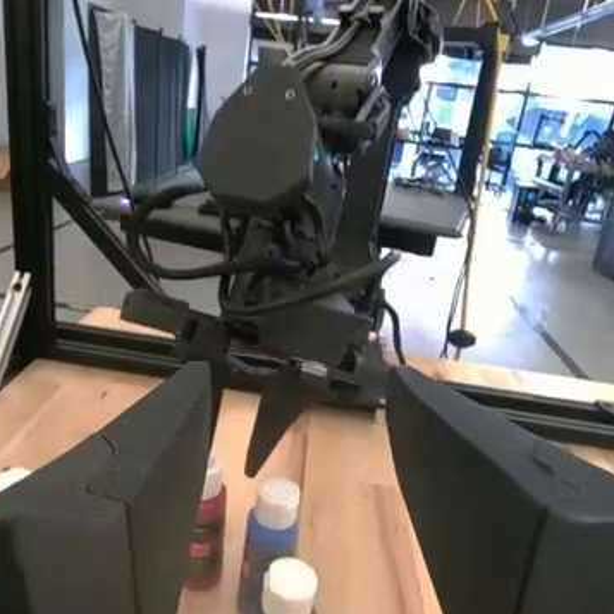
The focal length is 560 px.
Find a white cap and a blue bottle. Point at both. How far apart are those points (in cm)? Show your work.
White cap: at (289, 582), depth ≈ 28.1 cm
Blue bottle: at (270, 542), depth ≈ 34.0 cm
Gap in the image plane ≈ 0.9 cm
Depth gap = 34.0 - 28.1 = 5.9 cm
Straight-line distance = sqrt(gap in the image plane^2 + depth gap^2) = sqrt(0.9^2 + 5.9^2) = 6.0 cm
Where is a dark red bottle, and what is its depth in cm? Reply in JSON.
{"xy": [207, 561], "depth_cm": 37.8}
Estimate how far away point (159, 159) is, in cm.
564.3
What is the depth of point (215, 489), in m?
0.361
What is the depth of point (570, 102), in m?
4.896
